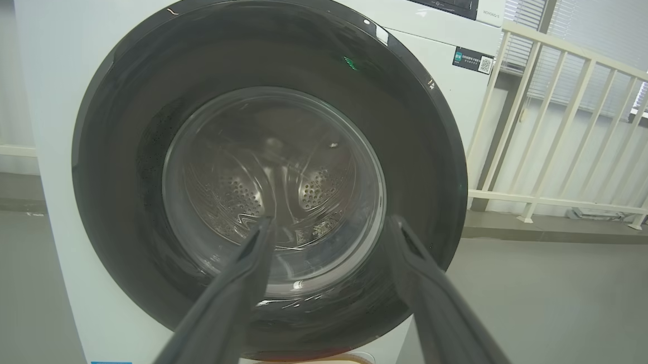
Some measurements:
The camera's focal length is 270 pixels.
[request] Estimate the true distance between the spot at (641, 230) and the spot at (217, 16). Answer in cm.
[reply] 290
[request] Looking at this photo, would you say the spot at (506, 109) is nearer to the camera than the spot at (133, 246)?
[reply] no
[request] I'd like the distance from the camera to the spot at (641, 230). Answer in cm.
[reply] 178
